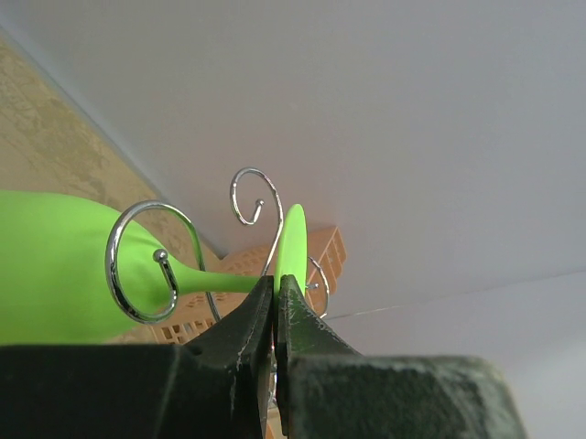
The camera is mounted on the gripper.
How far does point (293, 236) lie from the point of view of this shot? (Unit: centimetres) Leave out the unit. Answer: 15.9
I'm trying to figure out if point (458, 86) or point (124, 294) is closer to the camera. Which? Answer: point (124, 294)
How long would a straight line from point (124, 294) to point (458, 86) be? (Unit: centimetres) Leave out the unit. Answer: 56.1
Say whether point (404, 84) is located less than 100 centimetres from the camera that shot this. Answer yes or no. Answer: Yes
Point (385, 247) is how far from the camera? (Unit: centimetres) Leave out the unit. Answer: 83.8
